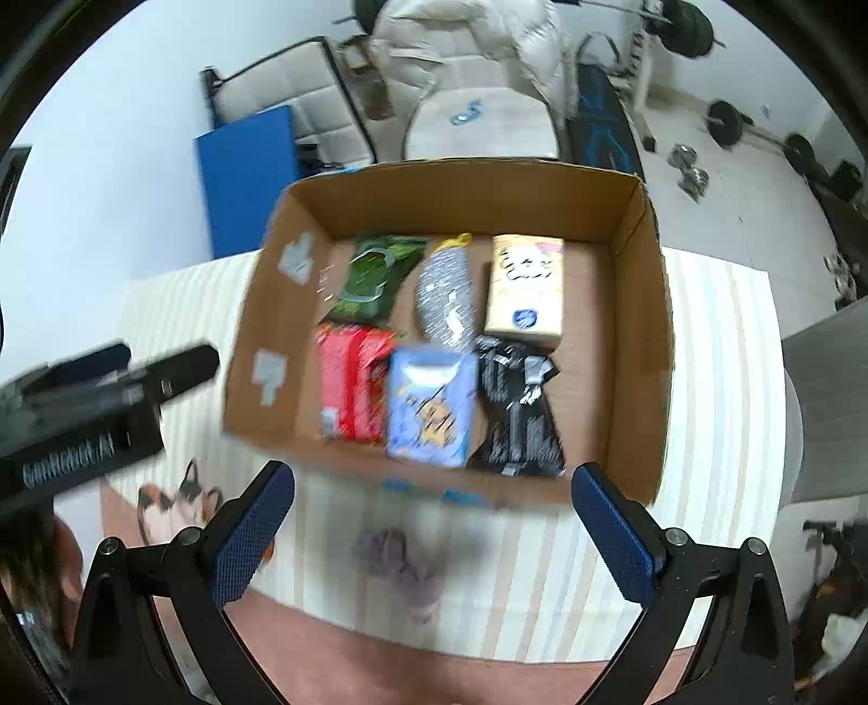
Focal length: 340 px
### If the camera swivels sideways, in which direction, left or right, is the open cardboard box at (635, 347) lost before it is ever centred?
left

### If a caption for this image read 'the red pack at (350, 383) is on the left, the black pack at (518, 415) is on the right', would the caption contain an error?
no

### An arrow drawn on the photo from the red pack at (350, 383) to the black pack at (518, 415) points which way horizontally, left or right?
right

